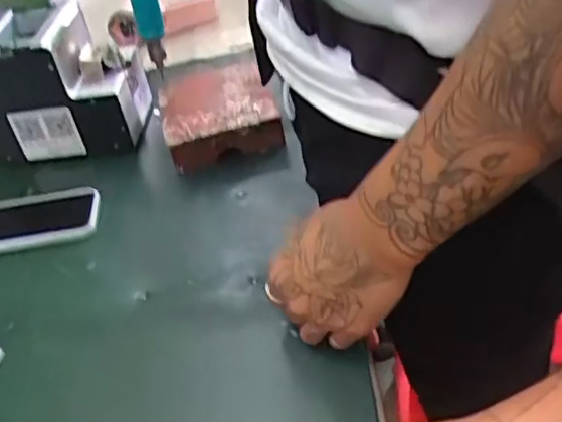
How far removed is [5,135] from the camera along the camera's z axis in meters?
0.769

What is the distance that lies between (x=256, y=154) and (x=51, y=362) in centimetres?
31.0

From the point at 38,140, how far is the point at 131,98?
0.117 metres

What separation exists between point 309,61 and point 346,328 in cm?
18.3

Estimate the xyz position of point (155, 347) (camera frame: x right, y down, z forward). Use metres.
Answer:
(-0.105, 0.113, 0.544)

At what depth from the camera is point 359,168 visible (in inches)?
17.62

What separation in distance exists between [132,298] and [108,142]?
0.845ft

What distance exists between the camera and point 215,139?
716mm

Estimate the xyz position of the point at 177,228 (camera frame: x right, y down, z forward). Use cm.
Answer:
(-13.0, 2.2, 82.8)

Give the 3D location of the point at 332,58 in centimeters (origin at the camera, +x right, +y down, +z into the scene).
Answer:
(3.2, -9.6, 42.3)

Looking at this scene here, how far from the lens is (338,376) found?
508mm

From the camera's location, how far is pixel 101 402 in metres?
0.523

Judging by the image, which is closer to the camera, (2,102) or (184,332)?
(184,332)

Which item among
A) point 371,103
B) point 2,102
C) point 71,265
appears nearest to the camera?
point 371,103

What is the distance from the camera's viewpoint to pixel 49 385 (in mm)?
531

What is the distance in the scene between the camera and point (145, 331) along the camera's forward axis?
552 millimetres

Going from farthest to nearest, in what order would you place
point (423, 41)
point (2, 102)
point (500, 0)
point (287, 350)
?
point (2, 102), point (287, 350), point (423, 41), point (500, 0)

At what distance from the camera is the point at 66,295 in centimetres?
59.8

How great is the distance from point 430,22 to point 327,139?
127mm

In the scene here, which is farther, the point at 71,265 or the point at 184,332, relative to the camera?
the point at 71,265

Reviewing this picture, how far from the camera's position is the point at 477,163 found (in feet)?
1.090

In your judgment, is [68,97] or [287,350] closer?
[287,350]

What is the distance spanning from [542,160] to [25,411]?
1.394 ft
